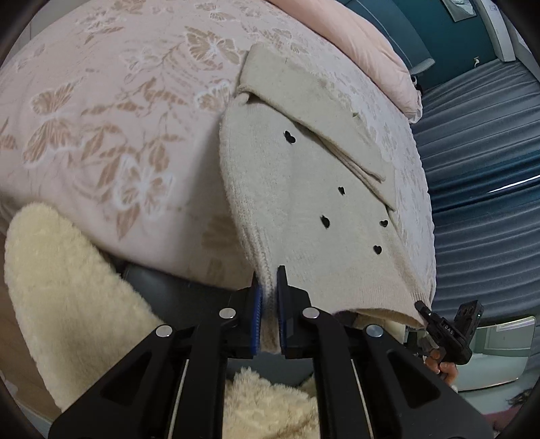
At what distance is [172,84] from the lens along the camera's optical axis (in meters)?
0.223

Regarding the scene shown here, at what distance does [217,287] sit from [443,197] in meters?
1.818

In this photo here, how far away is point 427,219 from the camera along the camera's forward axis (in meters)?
0.885

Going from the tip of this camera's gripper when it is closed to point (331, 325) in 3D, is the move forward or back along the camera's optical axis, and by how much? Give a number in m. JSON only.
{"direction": "back", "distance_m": 0.060}

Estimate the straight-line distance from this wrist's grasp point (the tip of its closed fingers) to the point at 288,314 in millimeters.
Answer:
50

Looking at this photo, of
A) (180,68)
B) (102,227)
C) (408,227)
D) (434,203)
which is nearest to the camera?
(102,227)

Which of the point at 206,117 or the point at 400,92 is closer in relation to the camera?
the point at 206,117

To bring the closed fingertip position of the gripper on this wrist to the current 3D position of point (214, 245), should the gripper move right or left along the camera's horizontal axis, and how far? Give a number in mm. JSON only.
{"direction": "left", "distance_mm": 62}

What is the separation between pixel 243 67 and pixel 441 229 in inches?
67.42

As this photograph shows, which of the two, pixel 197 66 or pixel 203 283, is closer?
pixel 203 283

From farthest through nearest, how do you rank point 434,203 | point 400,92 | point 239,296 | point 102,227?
point 434,203 → point 400,92 → point 102,227 → point 239,296

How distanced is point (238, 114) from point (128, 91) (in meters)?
0.154

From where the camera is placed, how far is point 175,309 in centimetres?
20.2

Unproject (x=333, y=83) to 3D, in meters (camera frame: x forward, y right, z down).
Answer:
(0.534, 0.202, -0.430)

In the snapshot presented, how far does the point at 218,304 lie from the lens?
0.232 m

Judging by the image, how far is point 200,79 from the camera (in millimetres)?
254

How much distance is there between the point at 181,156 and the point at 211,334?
8.05 inches

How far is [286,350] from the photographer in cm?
6.8

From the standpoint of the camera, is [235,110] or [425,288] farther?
[425,288]

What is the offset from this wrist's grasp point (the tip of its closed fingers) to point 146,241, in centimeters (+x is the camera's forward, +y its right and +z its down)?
(5.2, -12.4, -1.3)

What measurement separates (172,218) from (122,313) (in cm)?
11.1

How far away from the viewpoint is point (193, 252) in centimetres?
21.4

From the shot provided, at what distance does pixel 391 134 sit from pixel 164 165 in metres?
0.987

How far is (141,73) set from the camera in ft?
0.635

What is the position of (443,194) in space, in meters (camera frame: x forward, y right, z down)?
(1.256, 1.433, -0.209)

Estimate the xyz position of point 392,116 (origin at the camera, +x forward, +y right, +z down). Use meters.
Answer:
(0.966, 0.728, -0.610)

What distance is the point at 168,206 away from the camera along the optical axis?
20.0 cm
